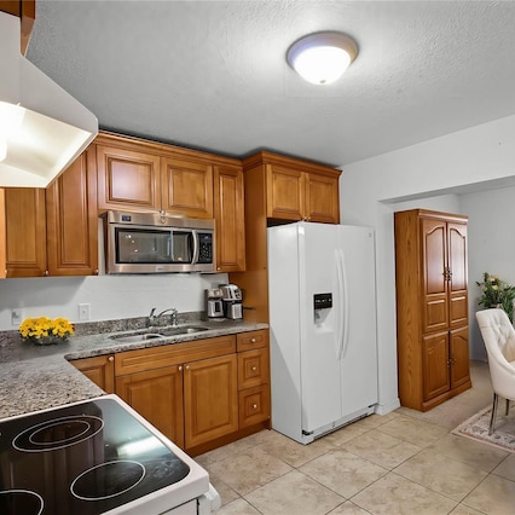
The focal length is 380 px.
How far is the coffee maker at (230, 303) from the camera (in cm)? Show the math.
Opposite edges: (229, 283), (236, 320)
Actual span ≈ 33.5 cm
Span in pixels = sqrt((236 - 229)^2 + (320 - 283)^2) = 38 px
Depth = focal length * actual span / span in pixels = 380 * 33.5 / 38 = 335.0 cm
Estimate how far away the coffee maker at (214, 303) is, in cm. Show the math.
Opposite edges: (213, 288), (215, 318)
Actual span ≈ 27.8 cm
Span in pixels = sqrt((215 - 213)^2 + (318 - 288)^2) = 30 px
Depth = focal length * actual span / span in pixels = 380 * 27.8 / 30 = 352.1 cm
